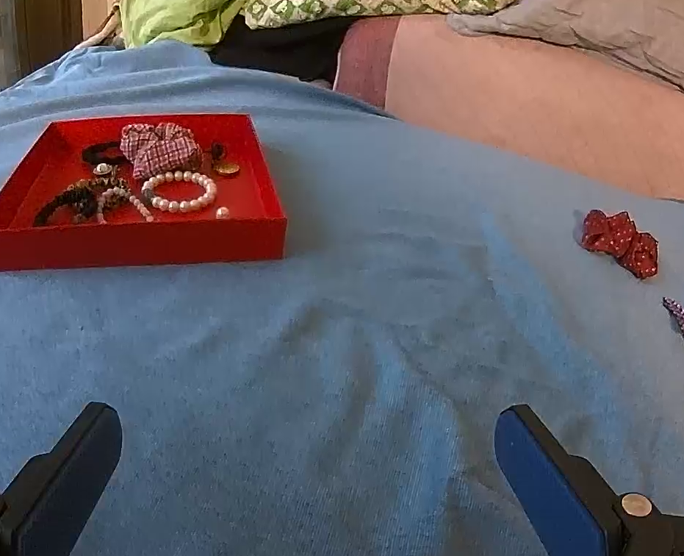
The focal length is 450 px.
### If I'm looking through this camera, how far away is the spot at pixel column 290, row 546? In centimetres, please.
It's roughly 16.5 centimetres from the lens.

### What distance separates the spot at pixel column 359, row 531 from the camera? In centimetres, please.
Somewhere near 17.3 centimetres.

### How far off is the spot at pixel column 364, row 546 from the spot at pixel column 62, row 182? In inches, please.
~16.0 inches

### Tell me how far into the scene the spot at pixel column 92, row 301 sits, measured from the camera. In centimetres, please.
26.2 centimetres from the camera.

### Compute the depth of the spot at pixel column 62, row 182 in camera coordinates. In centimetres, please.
Looks like 37.2 centimetres.

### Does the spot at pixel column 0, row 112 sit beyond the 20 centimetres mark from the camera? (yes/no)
yes

